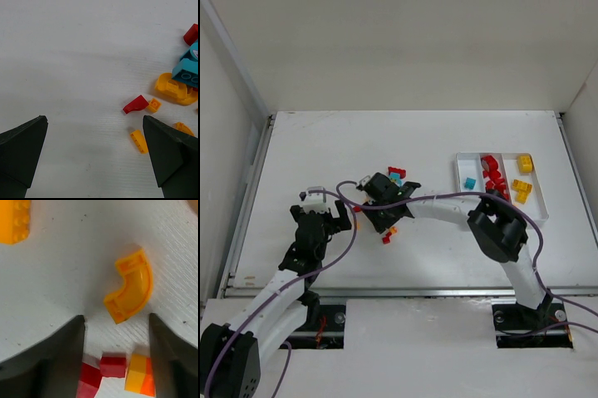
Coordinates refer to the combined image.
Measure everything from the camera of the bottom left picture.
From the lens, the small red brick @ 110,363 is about sixteen centimetres away.
